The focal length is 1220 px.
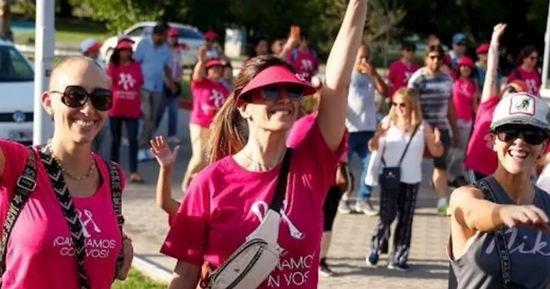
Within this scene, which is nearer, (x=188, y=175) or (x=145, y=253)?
(x=145, y=253)

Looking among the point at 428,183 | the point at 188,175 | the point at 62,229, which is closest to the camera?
the point at 62,229

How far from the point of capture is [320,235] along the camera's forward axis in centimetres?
423

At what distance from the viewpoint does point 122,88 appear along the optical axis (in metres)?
14.6

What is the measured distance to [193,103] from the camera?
532 inches

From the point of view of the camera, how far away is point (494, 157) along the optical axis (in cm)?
1035

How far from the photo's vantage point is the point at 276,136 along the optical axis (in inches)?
165

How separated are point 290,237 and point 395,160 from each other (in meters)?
6.47

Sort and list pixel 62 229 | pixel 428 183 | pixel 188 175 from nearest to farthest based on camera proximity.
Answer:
1. pixel 62 229
2. pixel 188 175
3. pixel 428 183

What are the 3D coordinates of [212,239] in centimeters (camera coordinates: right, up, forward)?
(-21, -32, 413)

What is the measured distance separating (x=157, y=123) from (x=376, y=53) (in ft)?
77.4

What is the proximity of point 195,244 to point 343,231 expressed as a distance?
8.08m

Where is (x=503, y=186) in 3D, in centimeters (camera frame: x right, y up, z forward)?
(82, -15, 436)

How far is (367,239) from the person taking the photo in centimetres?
1176

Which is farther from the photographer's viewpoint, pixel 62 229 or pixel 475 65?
pixel 475 65

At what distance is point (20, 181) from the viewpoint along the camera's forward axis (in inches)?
157

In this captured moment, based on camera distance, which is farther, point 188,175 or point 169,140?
point 169,140

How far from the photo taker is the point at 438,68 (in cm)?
1419

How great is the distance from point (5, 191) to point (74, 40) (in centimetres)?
5286

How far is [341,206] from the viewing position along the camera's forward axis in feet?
44.5

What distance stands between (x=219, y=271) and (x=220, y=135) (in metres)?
0.63

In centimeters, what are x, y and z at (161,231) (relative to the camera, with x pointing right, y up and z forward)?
(-109, -83, 1186)

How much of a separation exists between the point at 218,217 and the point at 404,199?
6.51 metres
